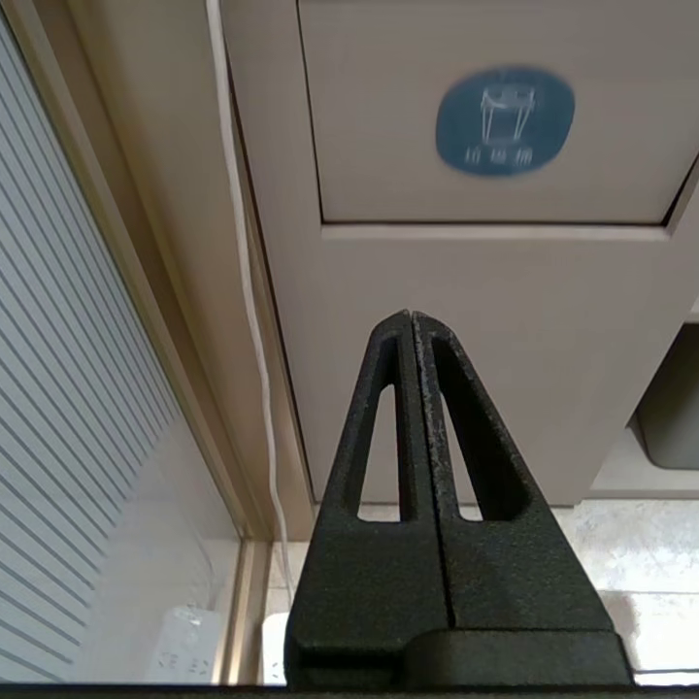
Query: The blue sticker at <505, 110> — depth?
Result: It's 462 mm away.
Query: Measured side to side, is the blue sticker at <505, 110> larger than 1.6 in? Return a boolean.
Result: true
